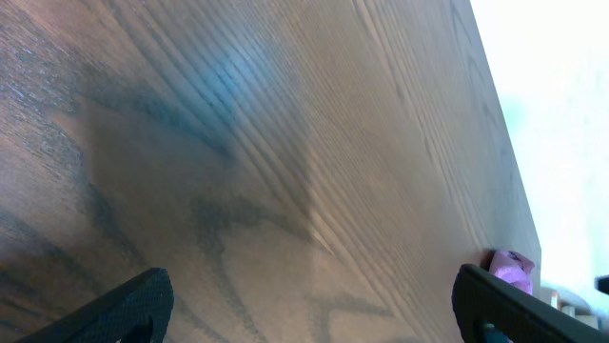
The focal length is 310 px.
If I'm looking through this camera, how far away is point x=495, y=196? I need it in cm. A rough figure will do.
58 cm
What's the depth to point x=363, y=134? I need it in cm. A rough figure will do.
27 cm
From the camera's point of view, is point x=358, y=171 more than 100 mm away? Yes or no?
yes
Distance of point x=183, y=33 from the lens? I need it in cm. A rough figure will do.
15 cm
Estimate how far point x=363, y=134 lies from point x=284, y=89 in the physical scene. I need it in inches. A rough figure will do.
4 in
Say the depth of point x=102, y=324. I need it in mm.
69 mm
